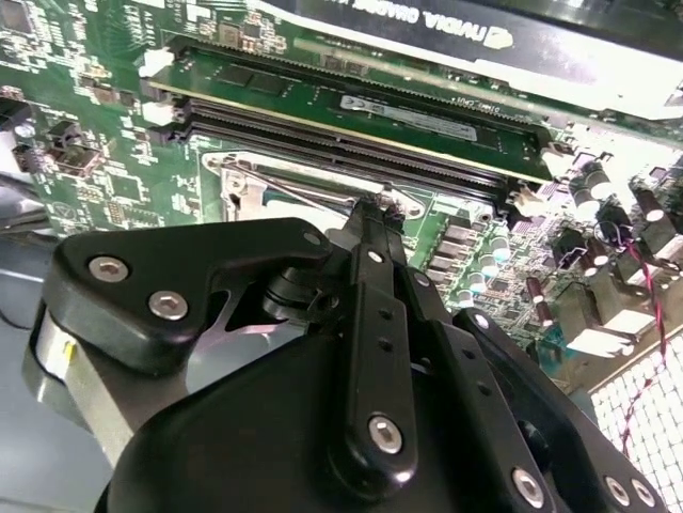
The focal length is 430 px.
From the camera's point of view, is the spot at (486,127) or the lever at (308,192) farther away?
the lever at (308,192)
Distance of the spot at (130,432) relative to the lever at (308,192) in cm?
13.8 centimeters
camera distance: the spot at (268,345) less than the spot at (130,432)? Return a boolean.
false
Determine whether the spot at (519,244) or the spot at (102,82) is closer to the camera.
the spot at (102,82)
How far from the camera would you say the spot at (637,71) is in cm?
7.6 centimeters
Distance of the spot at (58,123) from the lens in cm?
18.4 centimeters
